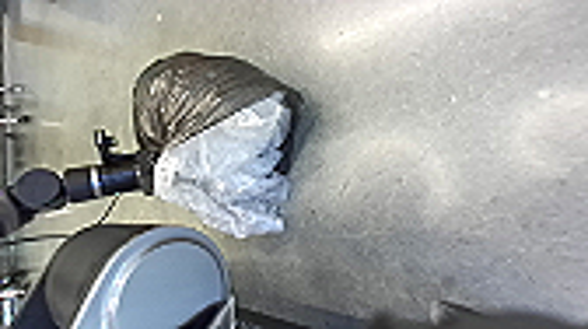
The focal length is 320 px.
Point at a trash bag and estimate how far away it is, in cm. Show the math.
Pixel: (204, 92)
Edges: (201, 218), (221, 58)
Size in pixels = √((221 - 201)² + (218 - 58)²) = 161 px
Real size ≈ 24.2 cm
Depth = focal length × real size / size in pixels = 320 × 24.2 / 161 = 48.1 cm
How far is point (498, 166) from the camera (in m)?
0.37
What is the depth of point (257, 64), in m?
0.63
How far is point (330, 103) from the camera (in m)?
0.52
